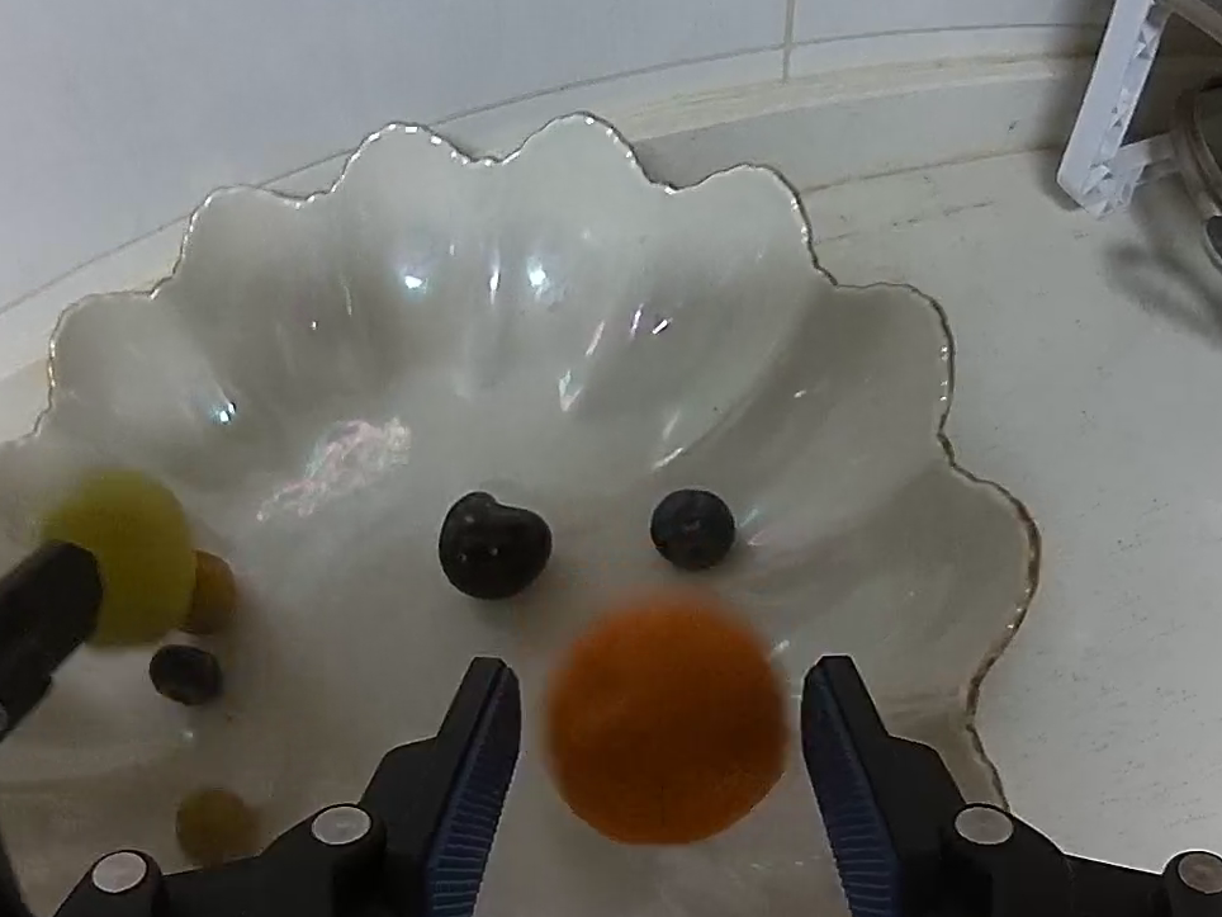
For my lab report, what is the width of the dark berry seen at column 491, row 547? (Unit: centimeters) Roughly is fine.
Roughly 3 centimeters.
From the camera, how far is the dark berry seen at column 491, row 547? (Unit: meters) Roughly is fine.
Roughly 0.20 meters.
